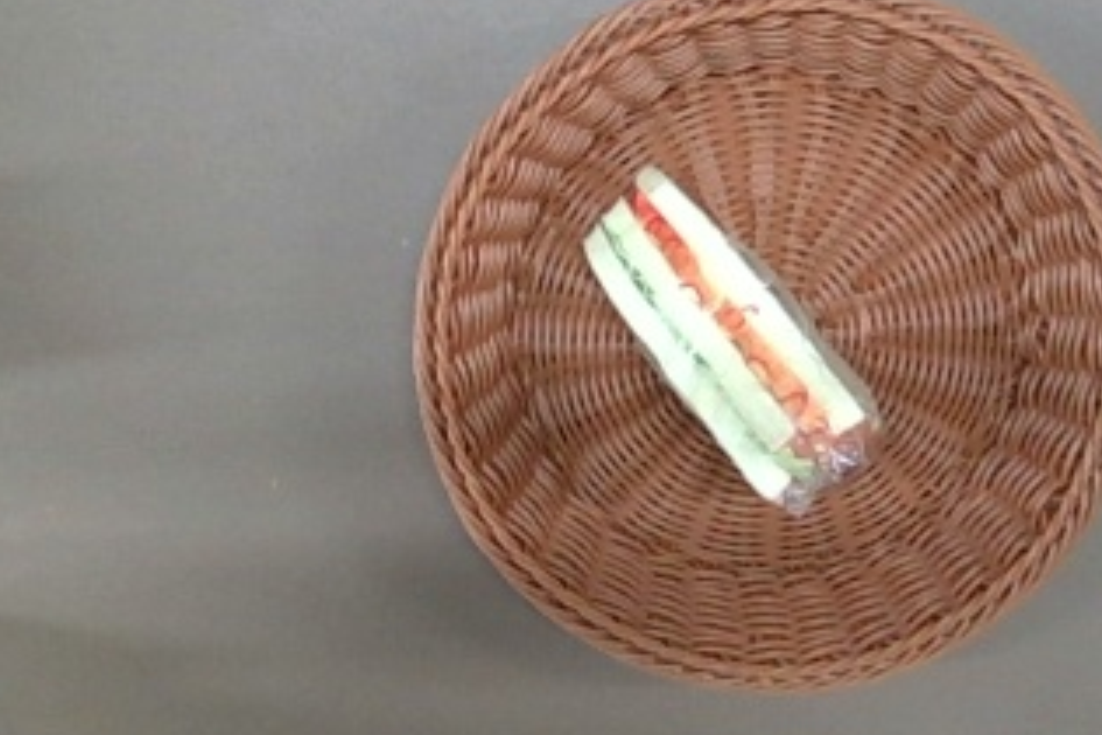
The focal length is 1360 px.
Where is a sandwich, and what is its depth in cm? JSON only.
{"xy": [729, 337], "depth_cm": 50.7}
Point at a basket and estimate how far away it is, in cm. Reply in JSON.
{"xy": [1026, 519], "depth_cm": 56.7}
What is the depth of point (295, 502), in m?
0.614
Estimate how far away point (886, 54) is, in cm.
54.3
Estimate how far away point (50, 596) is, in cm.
62.4
